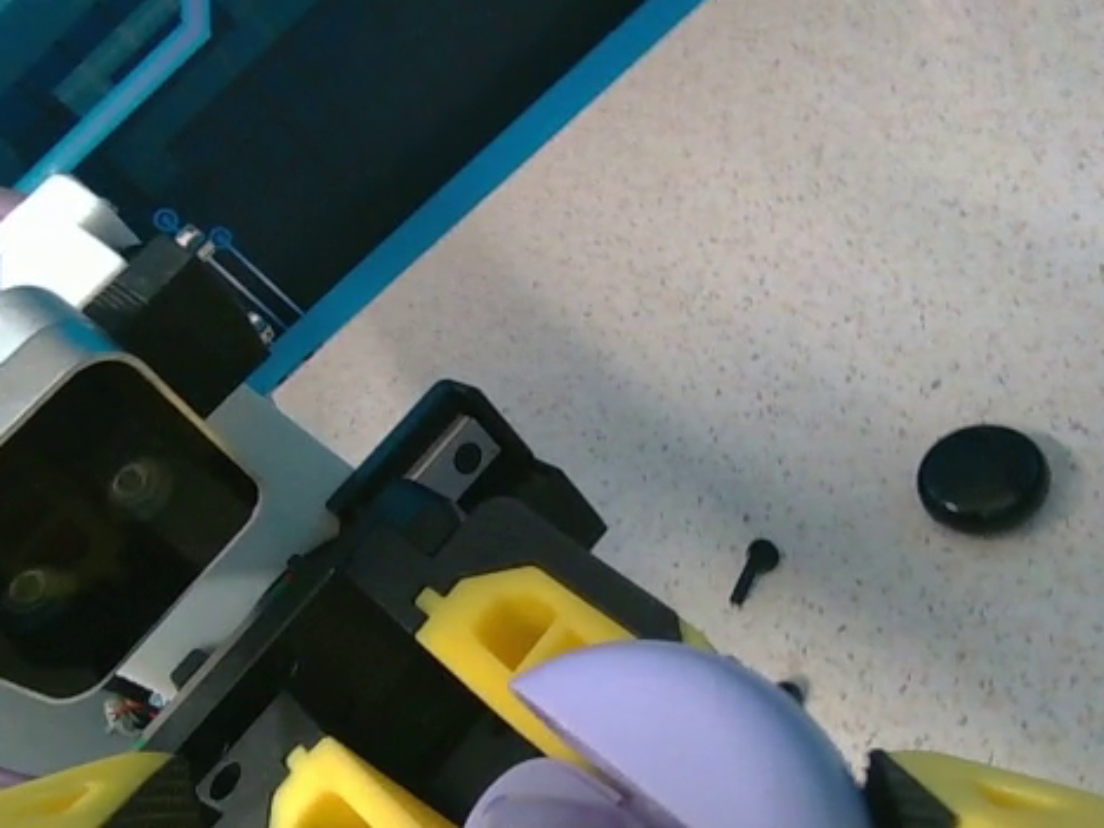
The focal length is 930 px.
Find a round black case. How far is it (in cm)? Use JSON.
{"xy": [980, 477], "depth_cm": 36.9}
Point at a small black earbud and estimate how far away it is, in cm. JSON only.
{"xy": [756, 569], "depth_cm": 41.6}
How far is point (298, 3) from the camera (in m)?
0.66
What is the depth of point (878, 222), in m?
0.49
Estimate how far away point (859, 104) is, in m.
0.55
